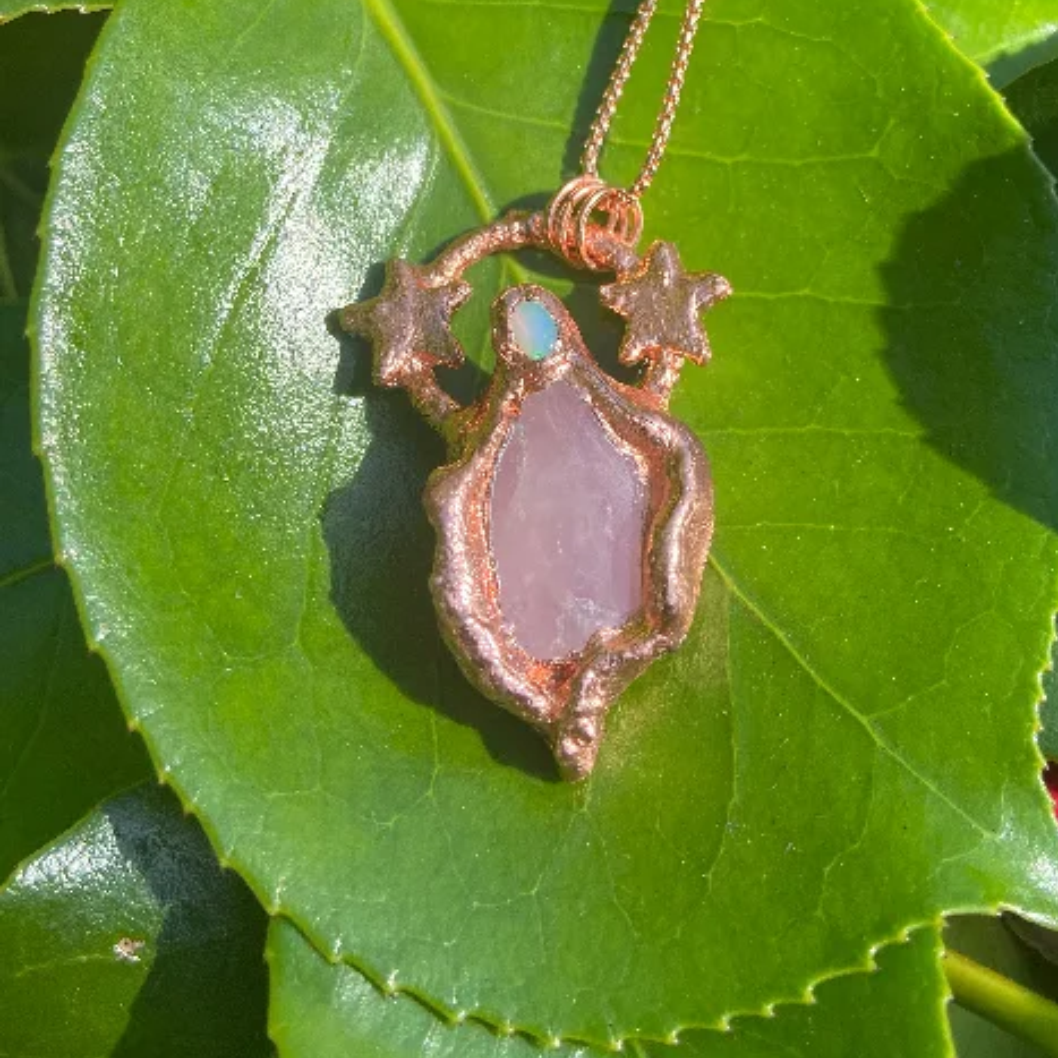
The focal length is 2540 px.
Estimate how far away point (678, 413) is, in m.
0.18
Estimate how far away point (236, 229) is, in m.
0.17
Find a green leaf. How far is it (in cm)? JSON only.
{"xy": [794, 427], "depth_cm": 17.2}
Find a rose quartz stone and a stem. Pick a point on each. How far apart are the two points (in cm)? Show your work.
Rose quartz stone: pixel (565, 526), depth ≈ 18.0 cm
Stem: pixel (1031, 1016), depth ≈ 17.3 cm
Difference in the image plane ≈ 4.6 cm
Depth difference = 18.0 - 17.3 = 0.7 cm
Distance = sqrt(difference in the image plane^2 + depth difference^2) = sqrt(4.6^2 + 0.7^2) = 4.7 cm
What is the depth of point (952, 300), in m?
0.17
